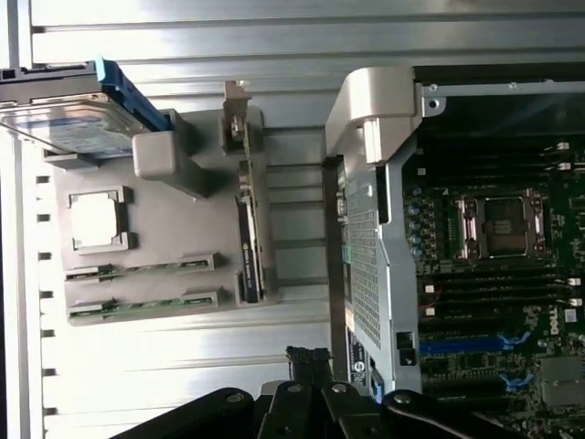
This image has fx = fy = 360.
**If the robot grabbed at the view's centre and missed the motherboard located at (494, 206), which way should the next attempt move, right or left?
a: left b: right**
b: right

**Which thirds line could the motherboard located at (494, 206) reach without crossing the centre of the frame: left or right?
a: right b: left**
a: right

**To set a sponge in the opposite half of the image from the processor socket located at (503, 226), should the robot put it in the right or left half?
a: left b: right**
a: left

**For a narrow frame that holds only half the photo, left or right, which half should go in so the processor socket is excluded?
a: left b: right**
a: left

